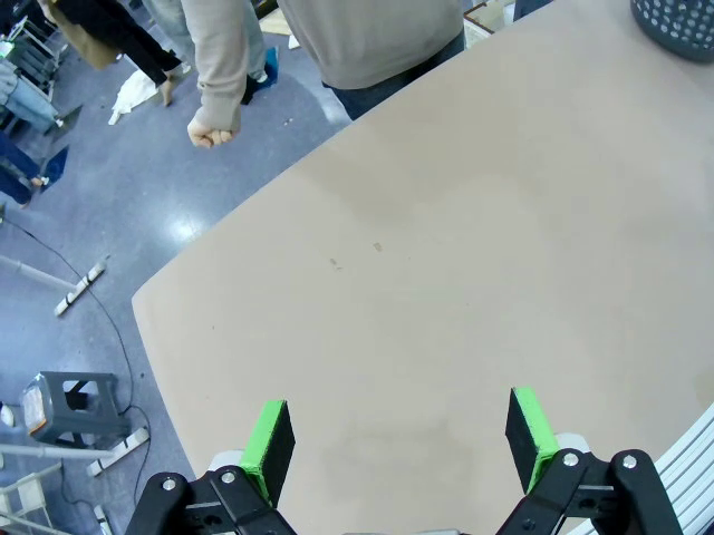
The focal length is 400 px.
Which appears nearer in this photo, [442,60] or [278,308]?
[278,308]

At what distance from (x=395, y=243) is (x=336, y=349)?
14.5 cm

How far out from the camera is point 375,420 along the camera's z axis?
0.43 m

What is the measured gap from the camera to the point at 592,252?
1.335ft

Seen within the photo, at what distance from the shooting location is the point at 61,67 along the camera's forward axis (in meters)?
3.16

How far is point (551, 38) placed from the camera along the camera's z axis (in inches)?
19.85

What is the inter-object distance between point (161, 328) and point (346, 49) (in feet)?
1.75

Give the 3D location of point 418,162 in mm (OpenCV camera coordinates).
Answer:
(82, -143, 507)

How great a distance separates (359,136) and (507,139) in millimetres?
202

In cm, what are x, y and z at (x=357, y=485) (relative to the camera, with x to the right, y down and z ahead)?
(0.2, 23.9, 41.2)

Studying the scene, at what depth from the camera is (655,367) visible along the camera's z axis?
34.8 centimetres

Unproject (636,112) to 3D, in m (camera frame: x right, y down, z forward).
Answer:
(0.389, -0.223, 0.432)

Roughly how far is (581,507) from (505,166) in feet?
1.49

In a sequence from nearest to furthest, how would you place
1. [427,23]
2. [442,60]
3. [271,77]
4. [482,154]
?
[482,154], [427,23], [442,60], [271,77]

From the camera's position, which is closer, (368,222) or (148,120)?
(368,222)

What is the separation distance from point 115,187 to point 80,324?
821mm

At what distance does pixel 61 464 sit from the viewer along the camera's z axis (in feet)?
5.39

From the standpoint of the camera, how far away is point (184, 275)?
0.57 metres

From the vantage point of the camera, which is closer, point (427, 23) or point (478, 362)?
point (478, 362)

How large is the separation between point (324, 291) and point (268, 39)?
83.98 inches

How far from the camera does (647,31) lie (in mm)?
443

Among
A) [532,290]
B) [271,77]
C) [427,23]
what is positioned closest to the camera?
[532,290]

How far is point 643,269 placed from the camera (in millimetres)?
381
